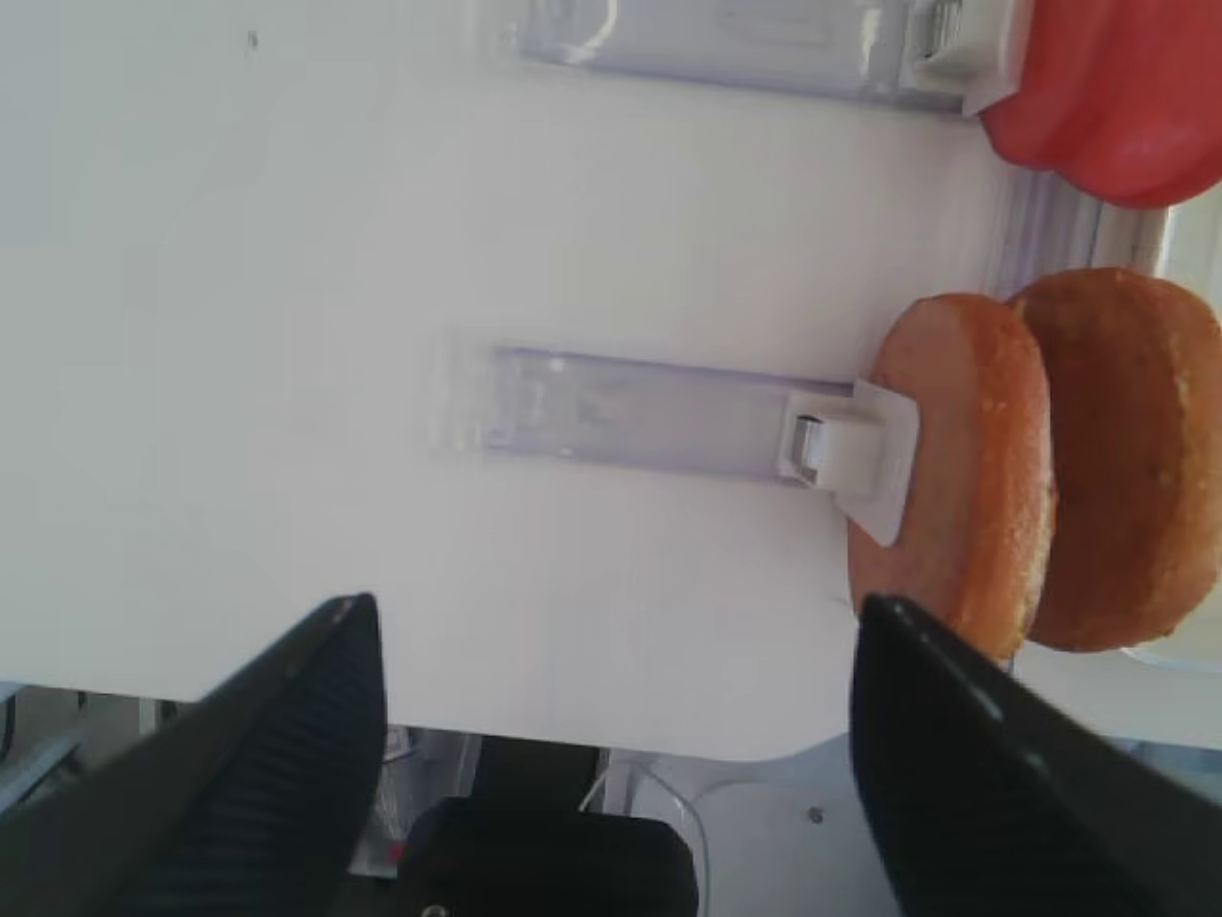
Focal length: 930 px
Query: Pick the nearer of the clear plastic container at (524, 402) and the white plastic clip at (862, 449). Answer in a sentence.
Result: In the depth comparison of the clear plastic container at (524, 402) and the white plastic clip at (862, 449), the closer one is the white plastic clip.
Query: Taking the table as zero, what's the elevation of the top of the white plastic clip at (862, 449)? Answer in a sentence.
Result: The top of the white plastic clip at (862, 449) is 56 mm above the table.
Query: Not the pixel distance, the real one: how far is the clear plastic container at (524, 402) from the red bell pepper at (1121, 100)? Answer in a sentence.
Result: The real-world distance between the clear plastic container at (524, 402) and the red bell pepper at (1121, 100) is approximately 176 mm.
